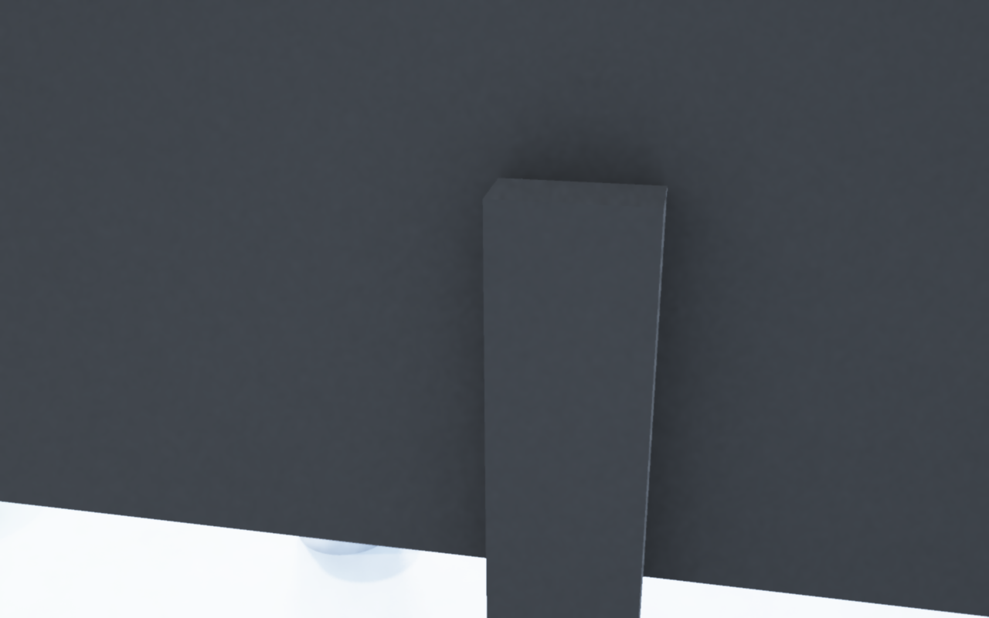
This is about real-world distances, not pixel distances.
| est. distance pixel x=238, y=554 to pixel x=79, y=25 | 14.2 in |
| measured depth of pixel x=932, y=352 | 13.1 in |
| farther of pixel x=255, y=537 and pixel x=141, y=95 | Pixel x=255, y=537 |
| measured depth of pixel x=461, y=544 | 15.6 in |
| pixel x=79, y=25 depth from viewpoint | 13.6 in |
